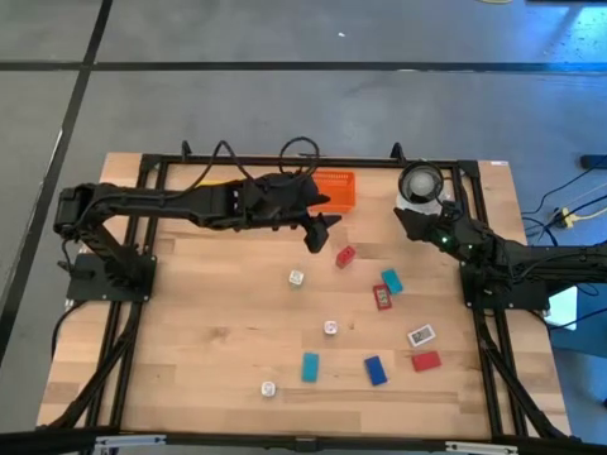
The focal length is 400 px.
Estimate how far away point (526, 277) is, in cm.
88.9
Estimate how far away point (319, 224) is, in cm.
73.9
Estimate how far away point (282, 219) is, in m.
0.75
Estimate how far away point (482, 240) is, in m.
0.81
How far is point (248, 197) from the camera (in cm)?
67.2
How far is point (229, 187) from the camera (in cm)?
71.9
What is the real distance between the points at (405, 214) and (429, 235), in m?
0.07
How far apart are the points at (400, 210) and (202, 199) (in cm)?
48.1
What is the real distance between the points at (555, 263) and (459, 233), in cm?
19.3
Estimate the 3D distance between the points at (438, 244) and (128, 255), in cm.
70.5
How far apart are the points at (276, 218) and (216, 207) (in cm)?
11.3
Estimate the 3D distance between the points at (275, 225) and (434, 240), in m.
0.40
